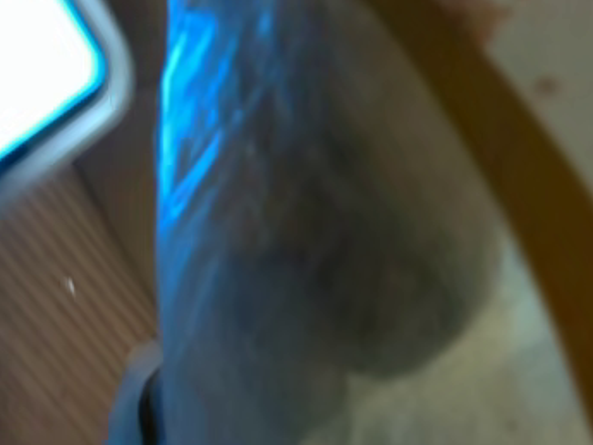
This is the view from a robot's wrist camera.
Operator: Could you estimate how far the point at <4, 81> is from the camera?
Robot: Roughly 16.3 centimetres.
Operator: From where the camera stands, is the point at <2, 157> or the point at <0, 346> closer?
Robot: The point at <2, 157>.
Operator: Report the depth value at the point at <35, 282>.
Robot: Roughly 25.1 centimetres.
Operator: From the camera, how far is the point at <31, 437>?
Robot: Roughly 23.9 centimetres.
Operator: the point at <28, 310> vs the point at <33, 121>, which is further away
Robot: The point at <28, 310>.
